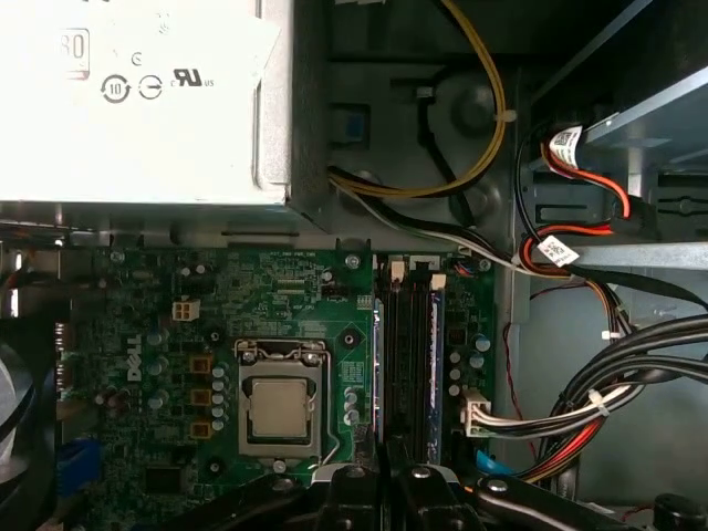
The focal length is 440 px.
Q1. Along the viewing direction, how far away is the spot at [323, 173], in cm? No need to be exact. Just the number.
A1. 20

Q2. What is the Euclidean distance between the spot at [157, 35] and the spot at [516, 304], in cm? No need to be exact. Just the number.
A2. 21

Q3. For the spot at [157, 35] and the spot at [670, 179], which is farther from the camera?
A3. spot at [670, 179]

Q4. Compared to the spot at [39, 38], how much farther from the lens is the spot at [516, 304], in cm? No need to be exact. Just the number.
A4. 15

